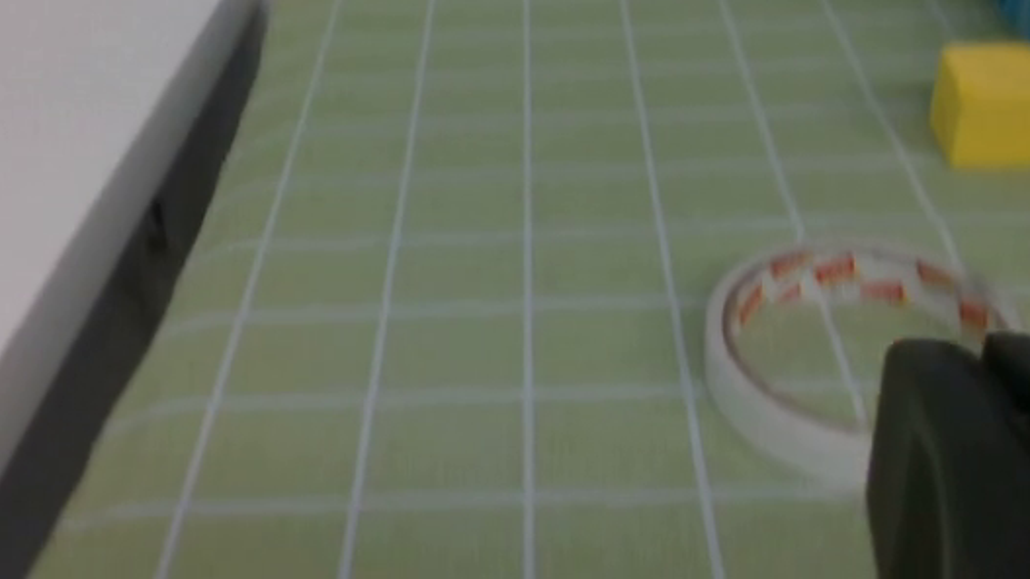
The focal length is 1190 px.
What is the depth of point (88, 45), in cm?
61.9
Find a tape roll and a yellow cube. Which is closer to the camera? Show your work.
Tape roll: pixel (839, 270), depth: about 40.7 cm
Yellow cube: pixel (995, 90), depth: about 45.6 cm
Compare the depths: 40.7 < 45.6
Answer: tape roll
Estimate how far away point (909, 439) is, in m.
0.103
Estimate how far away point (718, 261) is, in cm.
43.1
